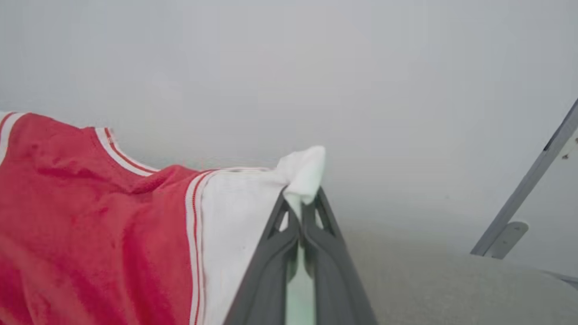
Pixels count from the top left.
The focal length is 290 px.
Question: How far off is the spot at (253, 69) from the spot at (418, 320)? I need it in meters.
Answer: Approximately 0.427 m.

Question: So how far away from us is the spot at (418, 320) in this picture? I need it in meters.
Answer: Approximately 0.360 m.

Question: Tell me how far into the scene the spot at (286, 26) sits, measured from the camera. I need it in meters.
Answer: Approximately 0.417 m.

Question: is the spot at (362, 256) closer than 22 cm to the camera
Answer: Nope.

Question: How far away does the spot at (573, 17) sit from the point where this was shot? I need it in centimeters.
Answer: Approximately 32.0 cm.

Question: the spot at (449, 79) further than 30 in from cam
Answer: Nope.

